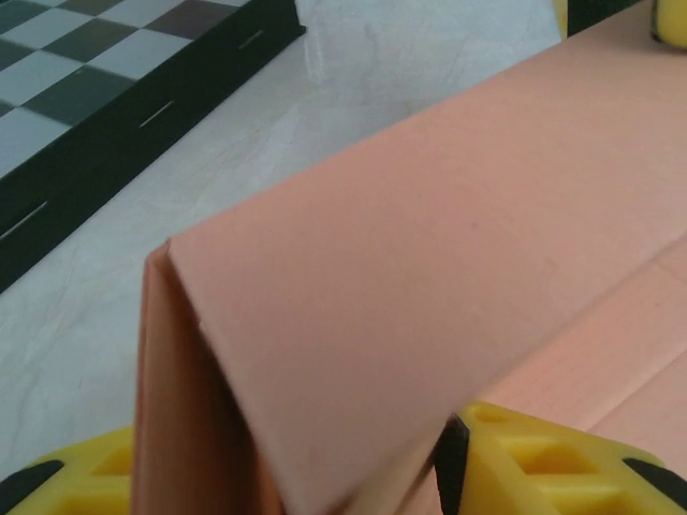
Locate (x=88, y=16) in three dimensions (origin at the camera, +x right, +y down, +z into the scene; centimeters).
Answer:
(-14.8, -14.5, 24.9)

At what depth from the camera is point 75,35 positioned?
234mm

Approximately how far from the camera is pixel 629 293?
0.152 m

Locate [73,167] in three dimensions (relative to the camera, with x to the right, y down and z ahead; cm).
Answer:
(-11.8, -4.1, 18.6)

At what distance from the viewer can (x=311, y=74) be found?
0.858ft

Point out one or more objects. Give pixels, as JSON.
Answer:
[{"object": "box", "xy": [429, 248]}]

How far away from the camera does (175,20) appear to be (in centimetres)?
23.4

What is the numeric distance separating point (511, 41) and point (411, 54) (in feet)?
0.207

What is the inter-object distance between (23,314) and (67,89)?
10.8 centimetres

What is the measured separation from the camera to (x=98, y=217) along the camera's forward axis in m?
0.204

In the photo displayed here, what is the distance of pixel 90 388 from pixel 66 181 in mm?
94

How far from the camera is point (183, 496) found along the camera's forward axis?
5.6cm

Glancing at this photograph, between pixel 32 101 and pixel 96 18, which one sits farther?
pixel 96 18

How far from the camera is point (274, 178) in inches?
8.18

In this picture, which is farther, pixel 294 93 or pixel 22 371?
pixel 294 93

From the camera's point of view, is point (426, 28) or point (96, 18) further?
point (426, 28)

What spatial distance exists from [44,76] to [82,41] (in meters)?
0.035

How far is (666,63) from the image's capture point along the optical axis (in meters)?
0.071
